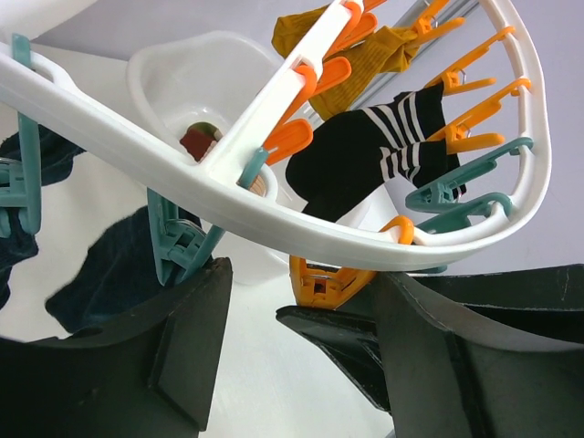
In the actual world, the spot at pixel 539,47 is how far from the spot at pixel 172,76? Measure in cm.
67.3 cm
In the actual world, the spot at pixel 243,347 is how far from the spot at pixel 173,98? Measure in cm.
38.3 cm
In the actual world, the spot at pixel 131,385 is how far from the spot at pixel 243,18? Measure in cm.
64.5 cm
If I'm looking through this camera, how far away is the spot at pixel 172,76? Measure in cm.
49.1 cm
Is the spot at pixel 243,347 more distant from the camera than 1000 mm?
No
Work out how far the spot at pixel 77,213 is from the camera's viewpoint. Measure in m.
0.424 m
